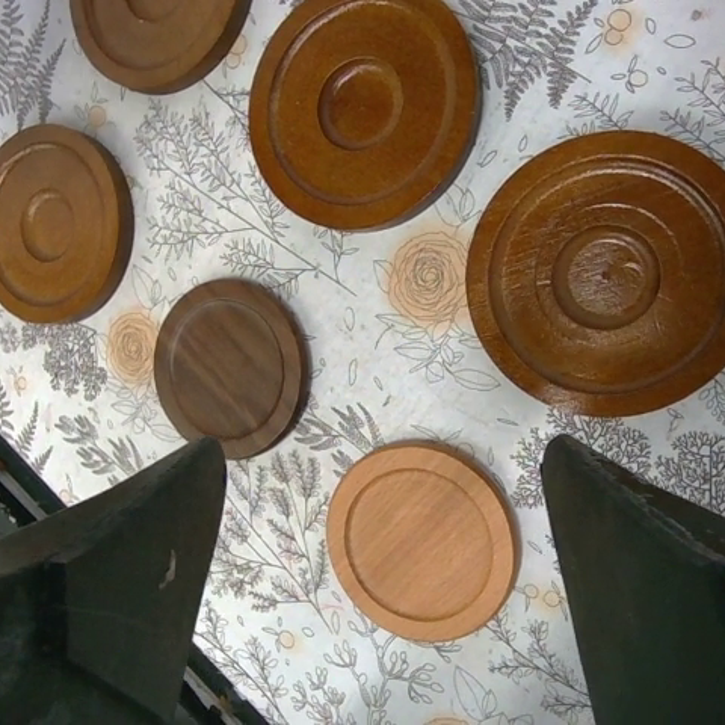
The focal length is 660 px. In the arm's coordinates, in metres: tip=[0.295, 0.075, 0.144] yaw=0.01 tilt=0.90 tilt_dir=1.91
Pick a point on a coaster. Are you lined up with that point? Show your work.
Coaster: at (613, 275)
Going straight down, the gripper lands at: (512, 400)
Offset right in the picture ~ 0.041 m
Offset up in the picture ~ 0.050 m
Picture right, in the arm's axes = (cos(yaw), sin(yaw)) = (cos(0.01), sin(0.01)) = (1.000, 0.010)
Picture up, in the arm's axes = (-sin(yaw), cos(yaw)) = (-0.010, 1.000)
Move = offset right * picture right + offset up * picture up = 0.041 * (1.000, 0.010) + 0.050 * (-0.010, 1.000) = (0.041, 0.050) m
Goal = tip + move = (0.295, 0.075) + (0.041, 0.050) = (0.336, 0.125) m
Length of the move = sqrt(0.041**2 + 0.050**2) = 0.065 m
Lined up (within 0.02 m)? 0.065 >= 0.02, so no
